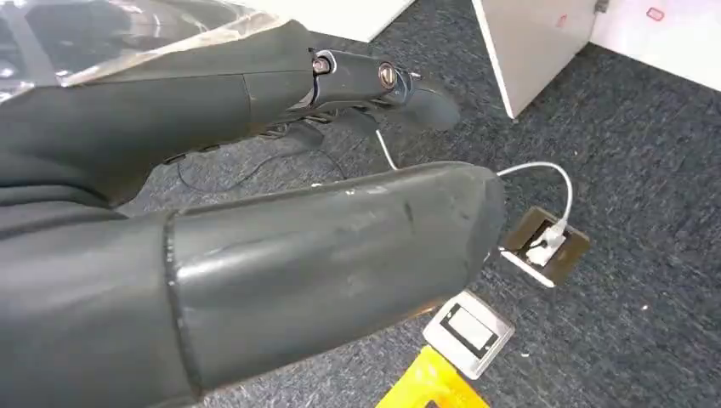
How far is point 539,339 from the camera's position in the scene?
1.995ft

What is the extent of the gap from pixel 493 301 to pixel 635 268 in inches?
9.53

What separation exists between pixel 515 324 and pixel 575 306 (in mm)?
103

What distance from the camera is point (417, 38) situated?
970 mm

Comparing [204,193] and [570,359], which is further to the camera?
[204,193]

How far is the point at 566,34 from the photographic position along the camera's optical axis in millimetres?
720

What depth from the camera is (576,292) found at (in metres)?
0.62

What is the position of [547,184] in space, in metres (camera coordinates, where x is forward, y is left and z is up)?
(0.714, -0.354, 0.044)

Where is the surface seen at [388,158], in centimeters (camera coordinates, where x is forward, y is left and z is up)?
(83.9, -4.8, 10.9)

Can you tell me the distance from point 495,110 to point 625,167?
27.9 centimetres

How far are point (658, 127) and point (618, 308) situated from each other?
0.37m

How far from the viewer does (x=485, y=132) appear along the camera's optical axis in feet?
2.62

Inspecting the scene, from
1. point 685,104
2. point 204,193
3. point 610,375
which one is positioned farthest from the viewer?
point 204,193

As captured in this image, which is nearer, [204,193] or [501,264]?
[501,264]

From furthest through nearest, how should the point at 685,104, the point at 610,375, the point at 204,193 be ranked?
the point at 204,193 → the point at 685,104 → the point at 610,375

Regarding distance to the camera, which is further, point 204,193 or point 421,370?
point 204,193

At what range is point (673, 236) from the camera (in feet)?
2.03

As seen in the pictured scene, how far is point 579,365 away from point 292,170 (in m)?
0.71

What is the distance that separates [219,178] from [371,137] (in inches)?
16.51

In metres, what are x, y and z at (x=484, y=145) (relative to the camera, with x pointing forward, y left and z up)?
(0.786, -0.253, 0.130)

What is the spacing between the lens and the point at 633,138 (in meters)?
0.70

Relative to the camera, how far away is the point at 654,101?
2.373 ft

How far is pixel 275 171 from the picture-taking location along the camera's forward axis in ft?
3.01
